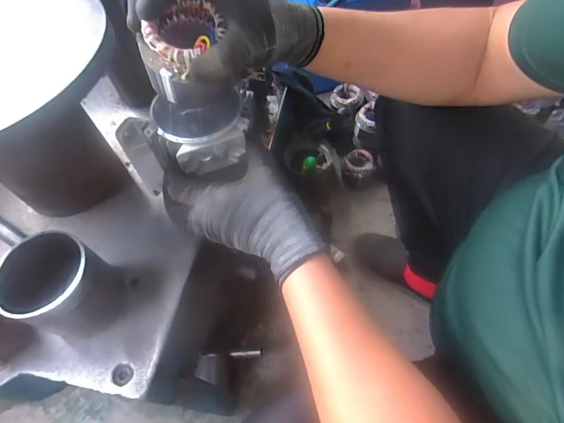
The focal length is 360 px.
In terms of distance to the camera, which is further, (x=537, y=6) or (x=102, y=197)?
(x=102, y=197)

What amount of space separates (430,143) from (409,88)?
0.10 meters

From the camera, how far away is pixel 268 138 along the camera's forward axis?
77.7 centimetres

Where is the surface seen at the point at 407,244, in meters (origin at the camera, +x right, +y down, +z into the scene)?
(0.256, 0.067, 0.732)

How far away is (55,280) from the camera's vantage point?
0.34 m

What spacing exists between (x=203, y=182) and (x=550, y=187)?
32.8 cm

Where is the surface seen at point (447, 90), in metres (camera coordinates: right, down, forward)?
(0.189, -0.137, 0.410)

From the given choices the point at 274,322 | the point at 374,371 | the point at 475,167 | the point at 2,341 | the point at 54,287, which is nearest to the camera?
the point at 374,371

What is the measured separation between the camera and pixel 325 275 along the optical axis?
32.4 cm

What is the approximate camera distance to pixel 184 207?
363 mm

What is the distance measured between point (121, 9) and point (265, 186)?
13.37 inches

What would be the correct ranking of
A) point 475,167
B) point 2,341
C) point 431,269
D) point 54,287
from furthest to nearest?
point 431,269
point 475,167
point 2,341
point 54,287

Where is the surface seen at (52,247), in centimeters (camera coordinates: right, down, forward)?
(-22.6, 3.6, 35.4)

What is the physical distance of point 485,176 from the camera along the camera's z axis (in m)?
0.47

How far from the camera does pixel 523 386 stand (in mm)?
293

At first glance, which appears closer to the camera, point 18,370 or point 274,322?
point 18,370

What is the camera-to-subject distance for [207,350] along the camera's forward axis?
2.370 ft

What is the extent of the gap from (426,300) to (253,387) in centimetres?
41.7

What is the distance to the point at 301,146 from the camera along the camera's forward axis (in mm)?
883

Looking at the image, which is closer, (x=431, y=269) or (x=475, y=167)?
(x=475, y=167)

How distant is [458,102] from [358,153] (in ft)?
1.70

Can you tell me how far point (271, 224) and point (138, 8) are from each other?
21.2 cm

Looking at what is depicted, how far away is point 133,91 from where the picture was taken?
0.54 m
